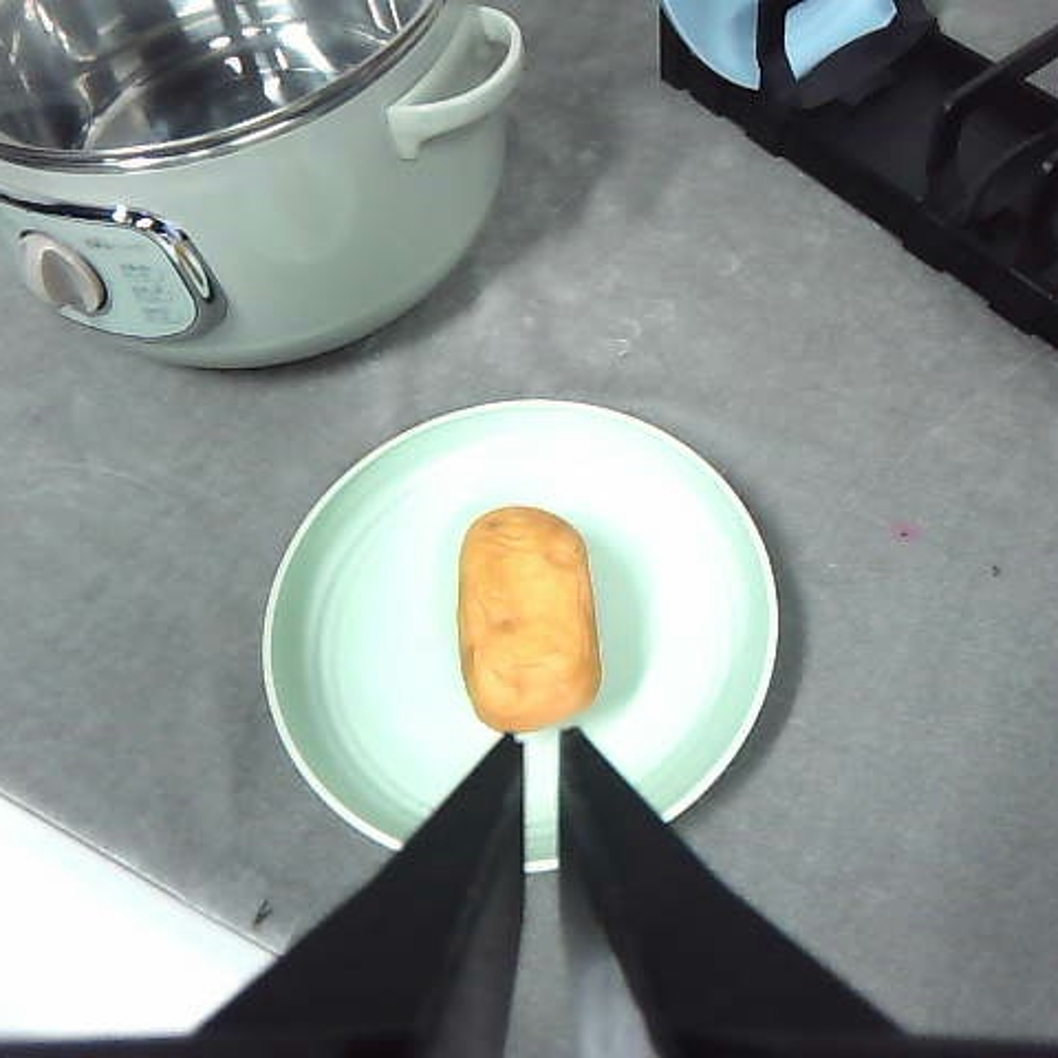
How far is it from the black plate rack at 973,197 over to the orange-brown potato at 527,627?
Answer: about 12.0 inches
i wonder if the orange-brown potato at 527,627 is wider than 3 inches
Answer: no
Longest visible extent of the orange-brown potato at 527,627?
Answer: about 3.3 inches
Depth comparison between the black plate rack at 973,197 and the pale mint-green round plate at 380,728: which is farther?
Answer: the black plate rack
